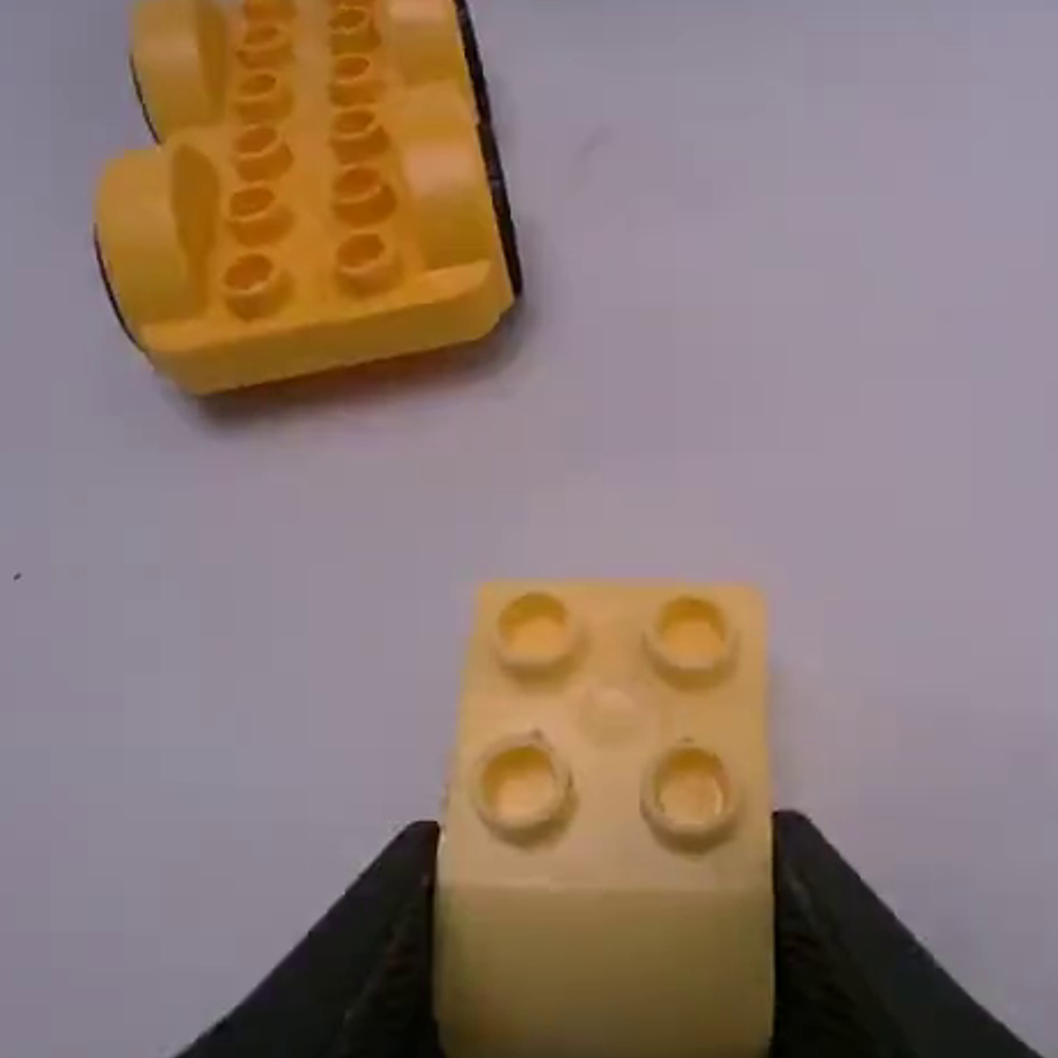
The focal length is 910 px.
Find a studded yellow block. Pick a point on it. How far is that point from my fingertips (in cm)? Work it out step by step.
Where the fingertips would meet: at (612, 868), depth: about 9.5 cm
Studded yellow block: at (606, 849), depth: about 8.7 cm
Forward = object depth - fingertip depth = 8.7 - 9.5 = -0.8 cm
Right of the fingertips: about -0.1 cm
Down from the fingertips: about -0.5 cm
Distance = sqrt(forward^2 + right^2 + down^2) = sqrt((-0.8)^2 + (-0.1)^2 + (-0.5)^2) = 0.9 cm
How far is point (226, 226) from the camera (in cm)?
13.6
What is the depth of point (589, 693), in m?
0.095
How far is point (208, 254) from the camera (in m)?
0.132
